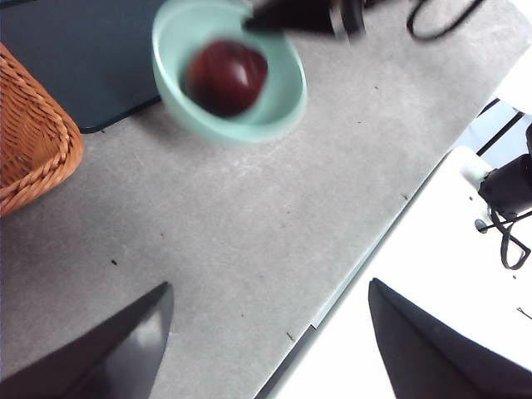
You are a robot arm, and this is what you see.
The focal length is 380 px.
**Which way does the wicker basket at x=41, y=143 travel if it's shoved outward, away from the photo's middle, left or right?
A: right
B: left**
B

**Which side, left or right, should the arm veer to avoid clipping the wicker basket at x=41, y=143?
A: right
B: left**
A

